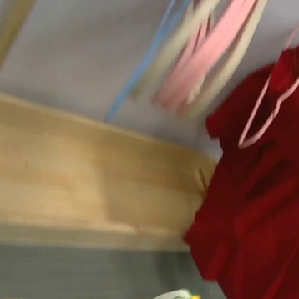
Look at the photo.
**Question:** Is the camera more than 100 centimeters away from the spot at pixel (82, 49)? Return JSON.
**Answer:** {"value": false}

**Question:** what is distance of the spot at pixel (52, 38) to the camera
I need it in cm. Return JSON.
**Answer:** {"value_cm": 54.3}

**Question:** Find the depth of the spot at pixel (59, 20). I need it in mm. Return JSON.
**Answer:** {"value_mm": 539}

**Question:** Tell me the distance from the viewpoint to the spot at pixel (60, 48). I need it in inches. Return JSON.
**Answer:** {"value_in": 21.5}

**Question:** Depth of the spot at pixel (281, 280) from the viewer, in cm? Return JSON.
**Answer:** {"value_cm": 47.3}

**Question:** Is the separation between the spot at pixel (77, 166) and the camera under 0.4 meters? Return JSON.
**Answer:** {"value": false}

